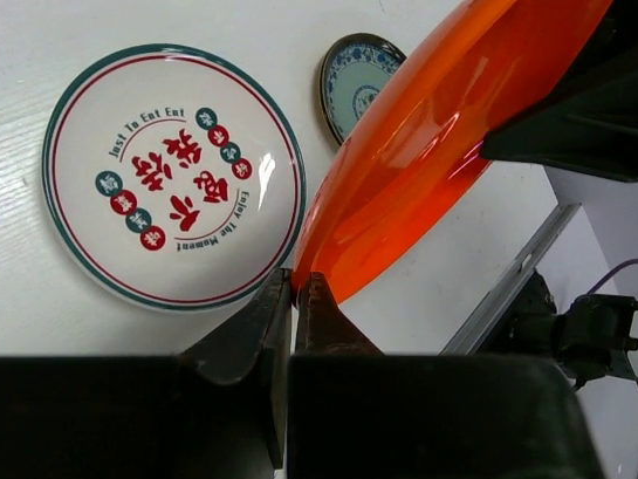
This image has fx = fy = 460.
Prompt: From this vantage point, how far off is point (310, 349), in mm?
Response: 83 mm

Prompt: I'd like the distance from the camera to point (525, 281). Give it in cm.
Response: 61.9 cm

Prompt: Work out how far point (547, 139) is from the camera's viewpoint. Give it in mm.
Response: 192 mm

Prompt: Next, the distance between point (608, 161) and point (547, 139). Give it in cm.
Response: 4.1 cm

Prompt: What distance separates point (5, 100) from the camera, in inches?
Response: 11.7 in

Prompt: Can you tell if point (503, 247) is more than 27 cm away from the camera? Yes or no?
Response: yes

